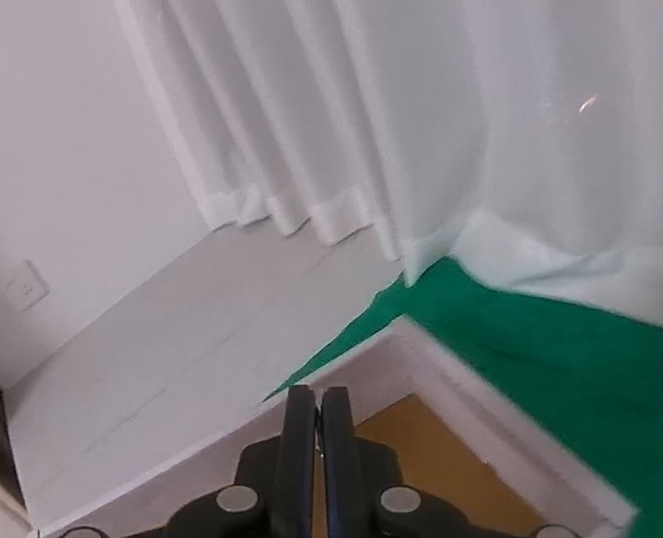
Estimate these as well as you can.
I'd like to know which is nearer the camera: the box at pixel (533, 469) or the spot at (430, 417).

box at pixel (533, 469)

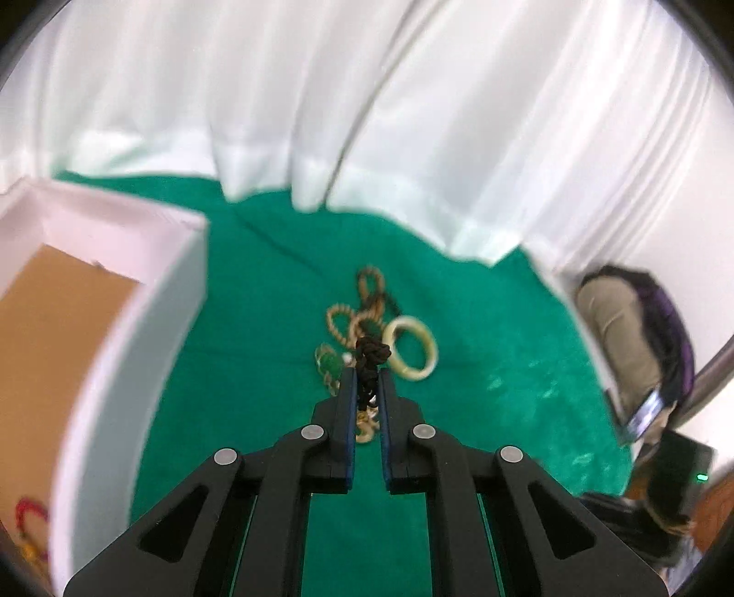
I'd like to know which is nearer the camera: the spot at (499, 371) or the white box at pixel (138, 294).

white box at pixel (138, 294)

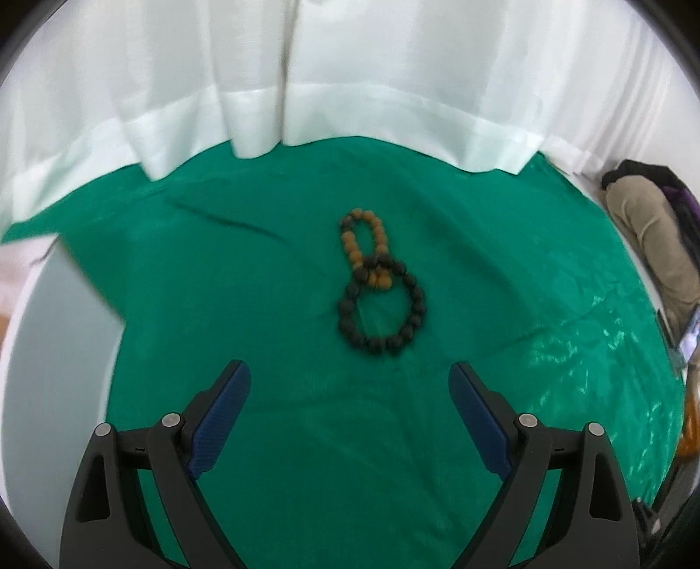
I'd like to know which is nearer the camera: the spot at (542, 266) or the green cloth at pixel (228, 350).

green cloth at pixel (228, 350)

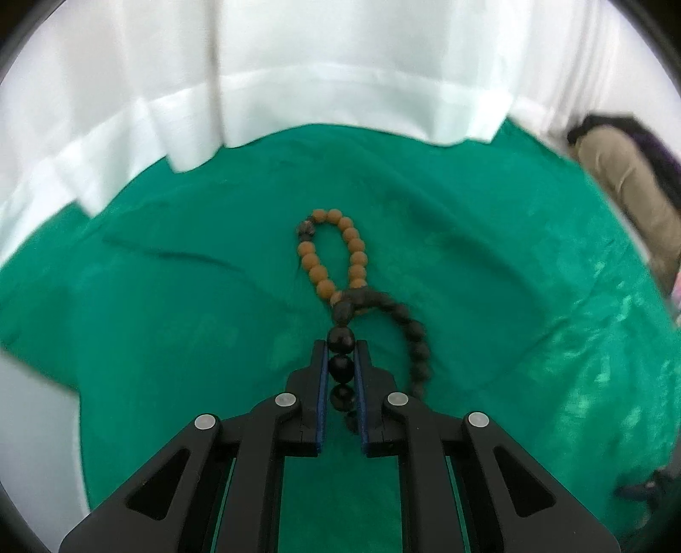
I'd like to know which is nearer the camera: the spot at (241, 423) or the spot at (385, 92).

spot at (241, 423)

